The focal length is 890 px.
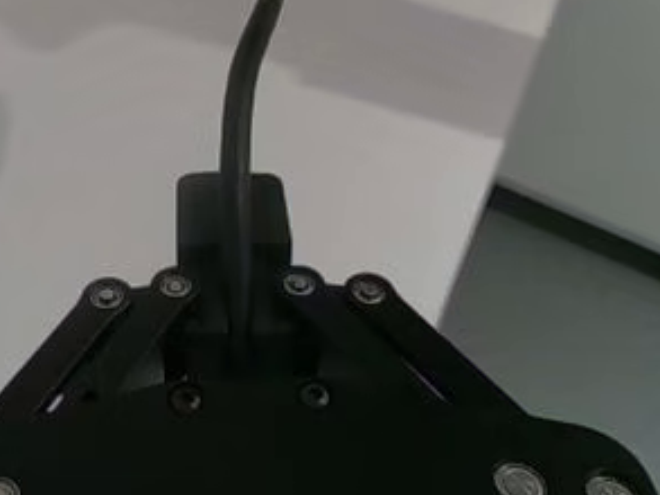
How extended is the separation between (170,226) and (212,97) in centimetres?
6.2

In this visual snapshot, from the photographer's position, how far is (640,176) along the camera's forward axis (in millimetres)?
1180

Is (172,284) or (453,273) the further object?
(453,273)

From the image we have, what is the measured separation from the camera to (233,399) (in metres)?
0.117

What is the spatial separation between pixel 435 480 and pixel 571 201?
1196mm

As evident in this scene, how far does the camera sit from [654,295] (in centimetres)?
133.5

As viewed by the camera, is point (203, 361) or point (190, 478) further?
point (203, 361)

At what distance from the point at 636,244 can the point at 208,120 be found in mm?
1145

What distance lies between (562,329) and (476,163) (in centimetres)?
95.2

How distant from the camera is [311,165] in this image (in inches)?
13.20

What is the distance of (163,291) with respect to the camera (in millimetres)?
148

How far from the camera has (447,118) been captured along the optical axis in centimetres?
36.5

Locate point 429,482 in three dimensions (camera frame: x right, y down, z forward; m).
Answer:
(0.011, 0.027, 0.109)

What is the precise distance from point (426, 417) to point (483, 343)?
1.122m

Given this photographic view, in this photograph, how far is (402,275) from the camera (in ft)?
1.048

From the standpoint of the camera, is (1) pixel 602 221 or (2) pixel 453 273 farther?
(1) pixel 602 221

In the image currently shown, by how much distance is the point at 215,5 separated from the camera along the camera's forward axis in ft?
1.198

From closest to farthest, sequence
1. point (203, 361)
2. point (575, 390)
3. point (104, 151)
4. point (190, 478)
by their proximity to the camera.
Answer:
1. point (190, 478)
2. point (203, 361)
3. point (104, 151)
4. point (575, 390)

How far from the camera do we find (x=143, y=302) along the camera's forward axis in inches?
5.77

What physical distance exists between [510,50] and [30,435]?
328 mm

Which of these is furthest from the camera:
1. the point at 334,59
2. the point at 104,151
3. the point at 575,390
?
the point at 575,390

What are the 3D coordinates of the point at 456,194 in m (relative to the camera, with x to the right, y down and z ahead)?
(0.047, -0.021, 0.346)

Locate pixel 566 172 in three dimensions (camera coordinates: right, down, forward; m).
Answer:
(0.307, -0.102, 1.218)
